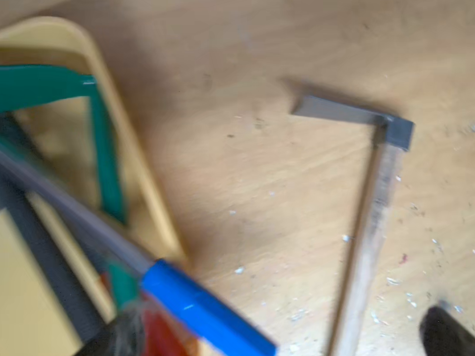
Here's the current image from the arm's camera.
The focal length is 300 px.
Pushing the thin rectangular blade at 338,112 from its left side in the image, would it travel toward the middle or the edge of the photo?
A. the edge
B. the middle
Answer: A
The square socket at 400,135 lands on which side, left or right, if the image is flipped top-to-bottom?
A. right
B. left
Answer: A
